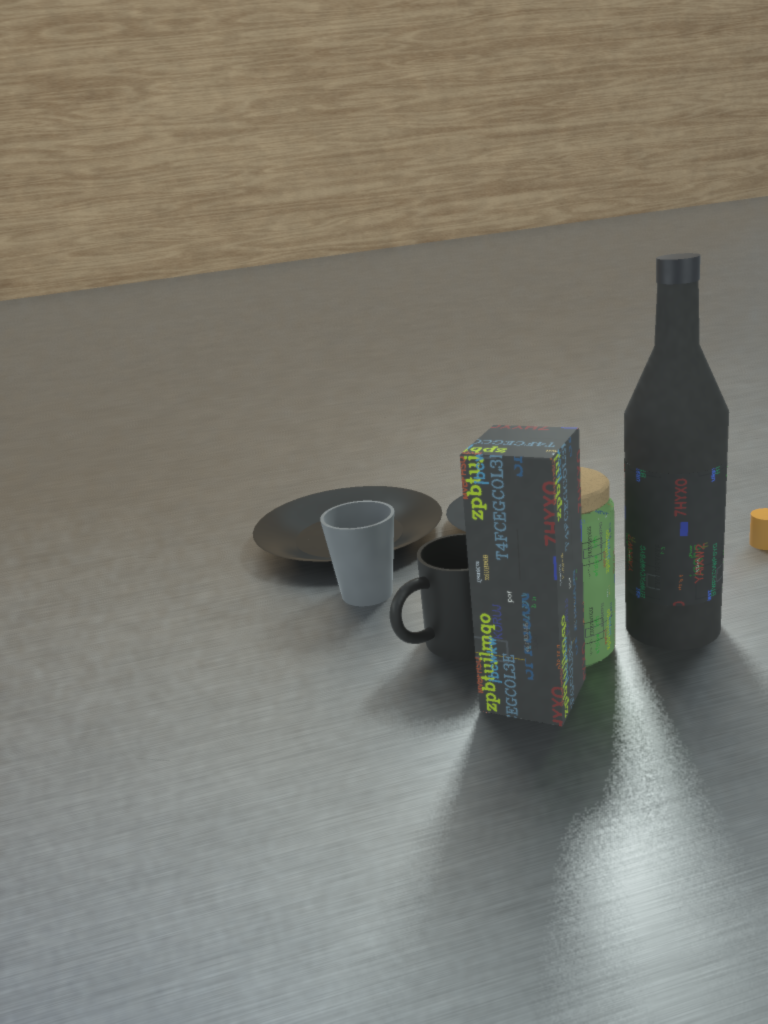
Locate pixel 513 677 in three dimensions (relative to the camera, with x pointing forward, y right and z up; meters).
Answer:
(0.637, 0.093, -0.118)

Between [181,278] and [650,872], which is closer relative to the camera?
[650,872]

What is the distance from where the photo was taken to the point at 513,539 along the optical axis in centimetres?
59.4

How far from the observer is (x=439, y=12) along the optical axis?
12.180 feet

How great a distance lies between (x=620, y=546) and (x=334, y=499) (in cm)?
34.6

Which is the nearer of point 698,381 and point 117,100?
point 698,381

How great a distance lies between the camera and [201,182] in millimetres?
3704

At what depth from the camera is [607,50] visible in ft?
12.914

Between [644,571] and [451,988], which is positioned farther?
[644,571]

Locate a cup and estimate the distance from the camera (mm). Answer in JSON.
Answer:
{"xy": [361, 550], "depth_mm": 808}

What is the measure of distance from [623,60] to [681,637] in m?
3.974

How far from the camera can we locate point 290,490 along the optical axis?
115.7cm

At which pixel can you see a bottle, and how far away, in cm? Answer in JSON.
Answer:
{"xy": [675, 476], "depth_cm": 65.7}

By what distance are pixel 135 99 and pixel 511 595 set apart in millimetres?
3554

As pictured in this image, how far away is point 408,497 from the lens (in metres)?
1.040

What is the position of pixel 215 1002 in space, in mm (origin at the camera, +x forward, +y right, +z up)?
(455, -86, -251)

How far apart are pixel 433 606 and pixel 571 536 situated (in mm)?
152

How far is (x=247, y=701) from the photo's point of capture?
2.325 feet

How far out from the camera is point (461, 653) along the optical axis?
28.63 inches
